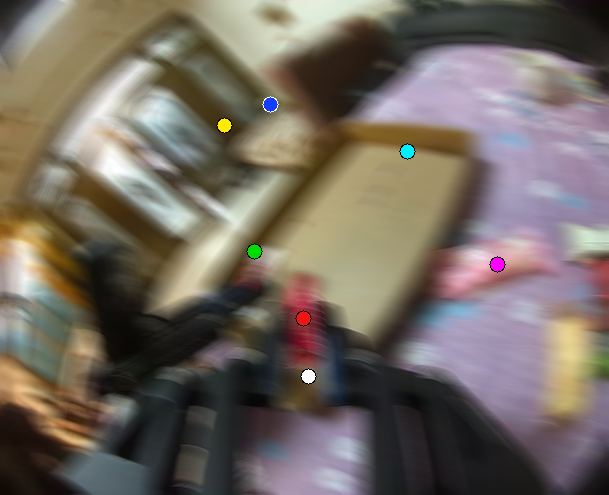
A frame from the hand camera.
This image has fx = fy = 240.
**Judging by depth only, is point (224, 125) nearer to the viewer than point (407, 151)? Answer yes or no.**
No

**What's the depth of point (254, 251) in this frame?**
0.300 m

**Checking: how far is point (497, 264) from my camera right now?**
0.121 m

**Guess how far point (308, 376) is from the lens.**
0.177 m

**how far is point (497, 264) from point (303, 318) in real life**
0.135 m

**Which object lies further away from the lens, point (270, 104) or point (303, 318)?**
Point (270, 104)

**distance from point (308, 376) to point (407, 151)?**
0.269 m

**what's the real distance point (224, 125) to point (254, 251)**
2.958 m

